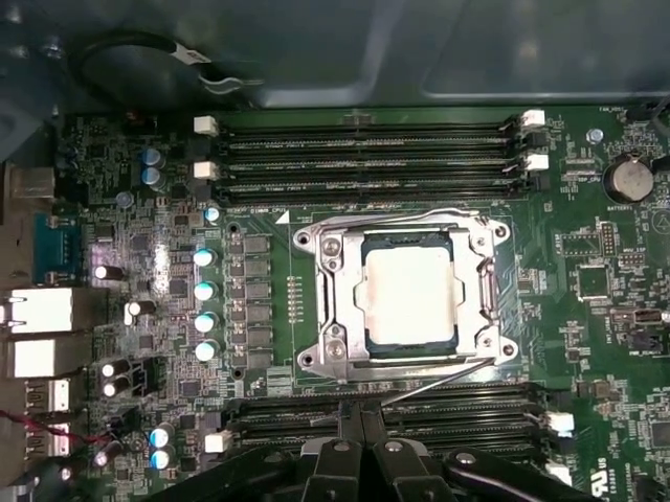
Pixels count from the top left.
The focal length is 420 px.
Prompt: So how far away from us is pixel <45, 316> in this picture? Use centimetres. Round it.
Response: 16 centimeters.

Prompt: Distance of the cpu @ <408, 294> from the lens? Use centimetres. Round it.
Response: 19 centimeters.

Prompt: What is the distance between the camera and the green circuit board @ <597, 283>? Use centimetres. Round it.
Response: 20 centimeters.

